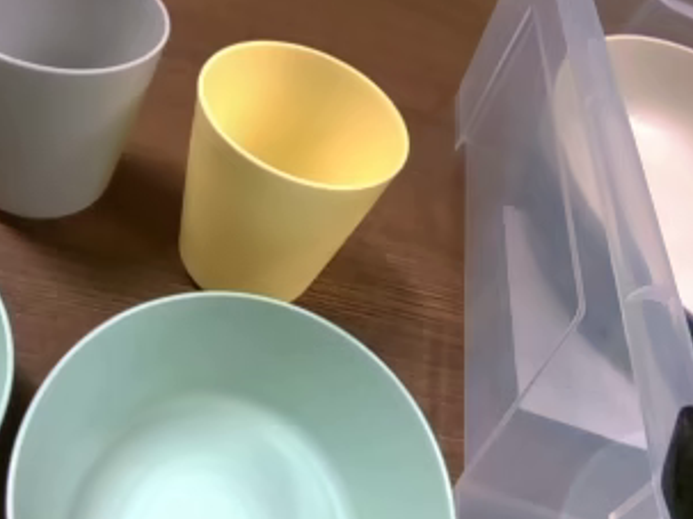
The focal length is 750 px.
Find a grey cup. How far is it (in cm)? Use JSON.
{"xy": [56, 26], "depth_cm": 29.5}
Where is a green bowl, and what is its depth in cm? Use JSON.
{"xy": [229, 467], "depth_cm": 24.3}
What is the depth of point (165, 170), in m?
0.335
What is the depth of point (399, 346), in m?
0.304
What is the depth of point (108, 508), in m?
0.221
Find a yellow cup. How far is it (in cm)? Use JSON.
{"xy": [300, 140], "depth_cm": 30.2}
